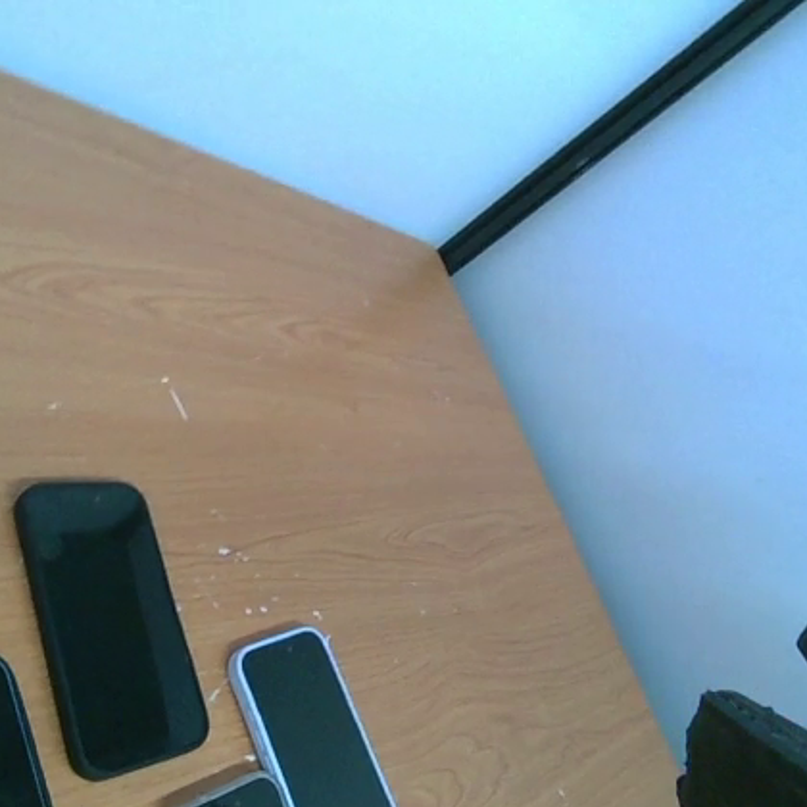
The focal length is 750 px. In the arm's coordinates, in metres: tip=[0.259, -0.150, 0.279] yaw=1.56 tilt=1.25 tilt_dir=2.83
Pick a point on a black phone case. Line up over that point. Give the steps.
Black phone case: at (85, 767)
Spot straight below the gripper: left of the image
Error right in the image ≈ 0.086 m
Error up in the image ≈ 0.079 m
Image right, in the arm's axes = (cos(yaw), sin(yaw)) = (cos(1.56), sin(1.56)) = (0.011, 1.000)
Image up, in the arm's axes = (-sin(yaw), cos(yaw)) = (-1.000, 0.011)
Move = error right * image right + error up * image up = 0.086 * (0.011, 1.000) + 0.079 * (-1.000, 0.011) = (-0.078, 0.087) m
New position = tip + move = (0.259, -0.150) + (-0.078, 0.087) = (0.181, -0.063) m
Distance to move = sqrt((-0.078)^2 + 0.087^2) = 0.117 m
Lined up before moving (within 0.02 m)? 0.117 >= 0.02, so no
